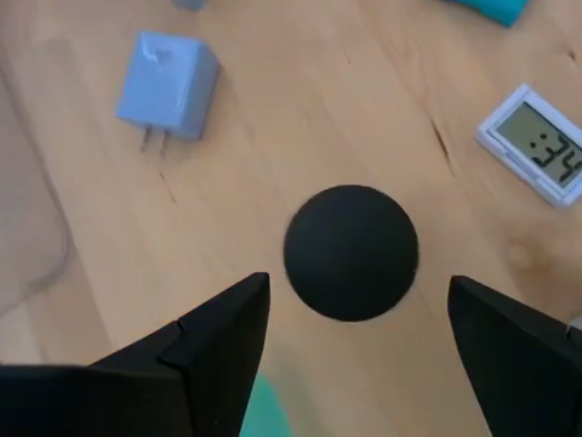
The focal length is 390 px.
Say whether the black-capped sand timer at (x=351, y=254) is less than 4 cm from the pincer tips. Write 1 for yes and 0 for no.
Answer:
1
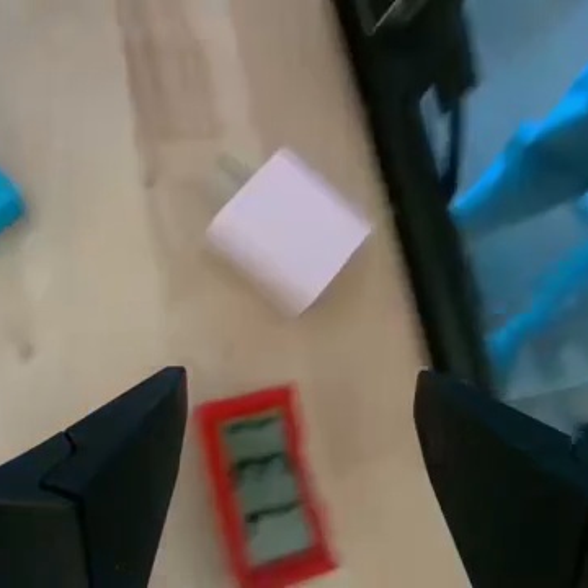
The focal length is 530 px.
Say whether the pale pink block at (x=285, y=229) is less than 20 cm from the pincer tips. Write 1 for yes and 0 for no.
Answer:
1
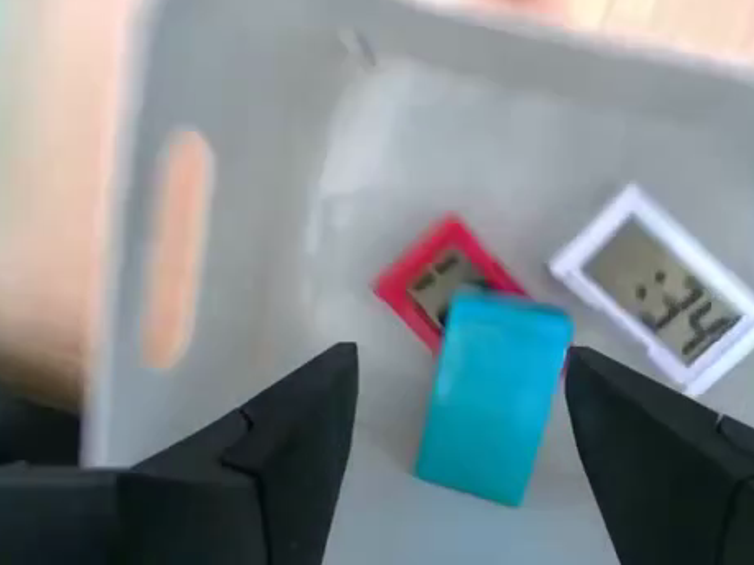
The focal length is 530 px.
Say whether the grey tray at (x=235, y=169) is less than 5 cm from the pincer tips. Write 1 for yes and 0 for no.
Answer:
0
